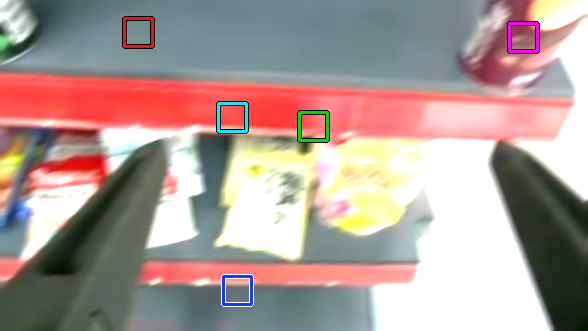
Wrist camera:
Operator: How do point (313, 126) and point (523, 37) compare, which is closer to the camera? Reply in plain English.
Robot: Out of point (313, 126) and point (523, 37), closest to the camera is point (523, 37).
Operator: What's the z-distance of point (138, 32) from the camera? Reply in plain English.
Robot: As far as I can tell, point (138, 32) is 34.3 cm from the camera.
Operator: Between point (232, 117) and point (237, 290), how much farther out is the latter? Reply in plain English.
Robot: Along the optical axis, point (237, 290) lies beyond point (232, 117) by 70.8 cm.
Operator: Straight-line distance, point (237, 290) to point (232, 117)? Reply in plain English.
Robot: From point (237, 290) to point (232, 117) it is 79.4 cm.
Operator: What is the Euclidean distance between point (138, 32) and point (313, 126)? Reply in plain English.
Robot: From point (138, 32) to point (313, 126) it is 16.2 cm.
